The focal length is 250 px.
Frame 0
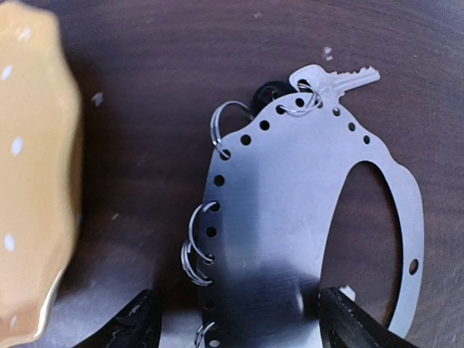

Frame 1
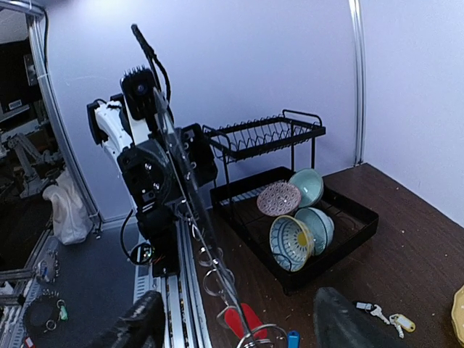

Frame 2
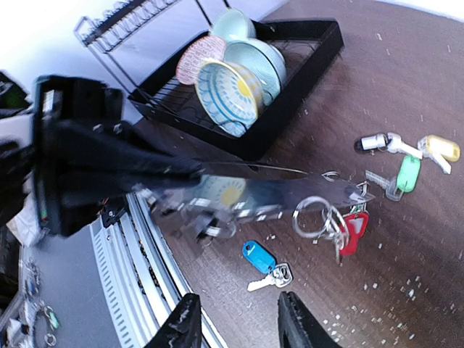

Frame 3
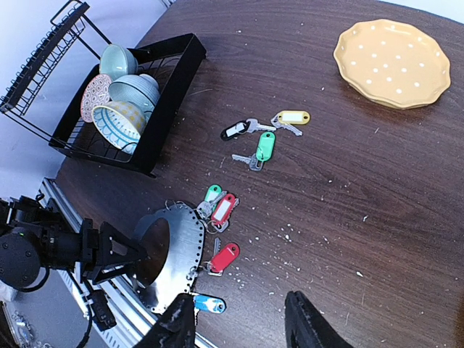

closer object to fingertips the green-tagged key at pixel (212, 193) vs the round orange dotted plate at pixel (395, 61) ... the green-tagged key
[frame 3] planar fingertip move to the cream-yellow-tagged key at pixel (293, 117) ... 8.6 centimeters right, 2.2 centimeters up
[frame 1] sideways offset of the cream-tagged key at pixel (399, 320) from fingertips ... 30.4 centimeters right
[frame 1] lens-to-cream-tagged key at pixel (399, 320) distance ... 33.1 centimeters
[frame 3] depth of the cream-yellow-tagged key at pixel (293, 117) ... 35.4 centimeters
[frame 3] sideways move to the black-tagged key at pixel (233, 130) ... 0.4 centimeters left
